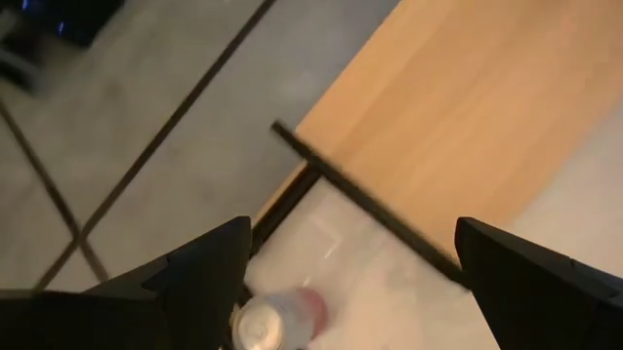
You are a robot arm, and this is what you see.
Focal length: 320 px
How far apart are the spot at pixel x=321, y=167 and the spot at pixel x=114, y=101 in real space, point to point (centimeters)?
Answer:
192.4
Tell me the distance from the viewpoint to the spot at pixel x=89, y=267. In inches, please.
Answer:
61.5
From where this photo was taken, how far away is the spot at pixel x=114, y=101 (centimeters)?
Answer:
180.2
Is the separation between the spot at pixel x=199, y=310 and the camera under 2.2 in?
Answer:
no
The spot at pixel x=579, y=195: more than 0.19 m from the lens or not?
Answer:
yes
